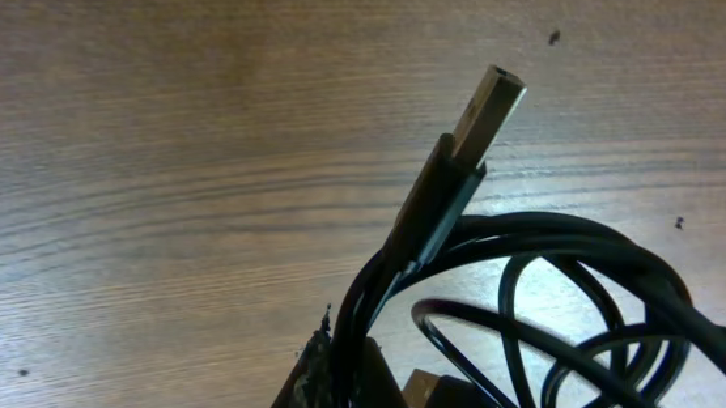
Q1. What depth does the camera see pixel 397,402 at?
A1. Roughly 6.5 cm

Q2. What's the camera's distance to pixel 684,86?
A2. Roughly 21.9 cm

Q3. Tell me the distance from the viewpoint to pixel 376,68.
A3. Roughly 17.8 cm

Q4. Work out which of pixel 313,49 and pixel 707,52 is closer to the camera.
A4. Pixel 313,49

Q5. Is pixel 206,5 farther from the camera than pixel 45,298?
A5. No

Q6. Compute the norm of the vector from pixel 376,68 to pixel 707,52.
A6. Roughly 17.0 cm

